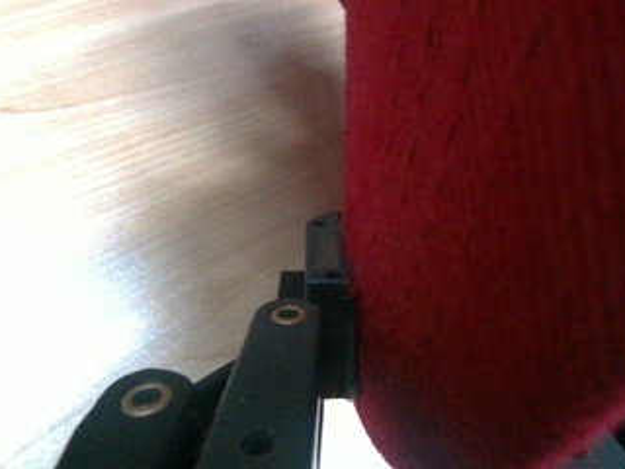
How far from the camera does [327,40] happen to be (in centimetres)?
19.7

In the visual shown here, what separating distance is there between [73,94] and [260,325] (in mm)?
123

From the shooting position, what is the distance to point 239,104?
164 mm

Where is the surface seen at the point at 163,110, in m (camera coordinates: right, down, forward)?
(-0.054, -0.045, 0.154)

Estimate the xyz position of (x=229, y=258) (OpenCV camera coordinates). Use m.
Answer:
(-0.026, 0.008, 0.132)

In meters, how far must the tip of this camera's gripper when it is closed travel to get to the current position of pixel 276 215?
0.041

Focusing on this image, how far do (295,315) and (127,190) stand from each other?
0.085m

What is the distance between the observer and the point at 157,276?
0.408ft

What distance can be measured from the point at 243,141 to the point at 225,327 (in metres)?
0.070

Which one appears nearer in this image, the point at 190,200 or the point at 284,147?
the point at 190,200

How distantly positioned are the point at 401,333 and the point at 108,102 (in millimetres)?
133

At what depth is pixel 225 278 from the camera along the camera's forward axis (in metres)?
0.129

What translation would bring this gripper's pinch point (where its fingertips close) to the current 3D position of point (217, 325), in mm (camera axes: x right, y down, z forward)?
(-37, 18, 8)

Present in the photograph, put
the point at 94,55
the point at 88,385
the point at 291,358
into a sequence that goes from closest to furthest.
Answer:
the point at 291,358 < the point at 88,385 < the point at 94,55

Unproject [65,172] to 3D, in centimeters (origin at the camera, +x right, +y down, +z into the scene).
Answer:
(-7.8, -1.9, 13.3)

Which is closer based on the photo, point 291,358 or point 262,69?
point 291,358

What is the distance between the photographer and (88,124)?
0.471 ft

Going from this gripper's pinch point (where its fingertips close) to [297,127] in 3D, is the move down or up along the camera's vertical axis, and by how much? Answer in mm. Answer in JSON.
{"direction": "up", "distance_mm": 49}

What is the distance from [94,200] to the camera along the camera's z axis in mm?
131

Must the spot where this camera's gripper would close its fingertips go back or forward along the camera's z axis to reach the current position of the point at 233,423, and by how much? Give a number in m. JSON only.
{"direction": "back", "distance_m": 0.060}

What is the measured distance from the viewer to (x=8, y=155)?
13.1 cm

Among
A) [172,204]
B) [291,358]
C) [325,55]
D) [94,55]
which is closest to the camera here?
[291,358]

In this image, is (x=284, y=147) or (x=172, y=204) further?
(x=284, y=147)

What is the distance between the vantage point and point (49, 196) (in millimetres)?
128

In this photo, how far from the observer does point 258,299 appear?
5.05 inches

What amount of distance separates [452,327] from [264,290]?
0.256 feet
